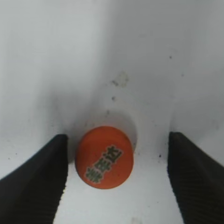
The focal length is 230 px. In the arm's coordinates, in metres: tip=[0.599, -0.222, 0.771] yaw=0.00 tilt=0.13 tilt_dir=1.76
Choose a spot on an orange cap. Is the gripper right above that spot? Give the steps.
Orange cap: at (104, 156)
Where the gripper would land: (118, 151)
Gap right in the image ≈ -0.006 m
Gap up in the image ≈ 0.007 m (measured in the arm's xy plane; from this camera angle, the point appears below the landing spot)
Image right, in the arm's axes = (cos(yaw), sin(yaw)) = (cos(0.00), sin(0.00)) = (1.000, 0.000)
Image up, in the arm's axes = (-sin(yaw), cos(yaw)) = (0.000, 1.000)
Move = gap right * image right + gap up * image up = -0.006 * (1.000, 0.000) + 0.007 * (0.000, 1.000) = (-0.006, 0.007) m
Goal = tip + move = (0.599, -0.222) + (-0.006, 0.007) = (0.593, -0.215) m
Distance to move = sqrt((-0.006)^2 + 0.007^2) = 0.009 m
Lined up (within 0.02 m)? 0.009 < 0.02, so yes
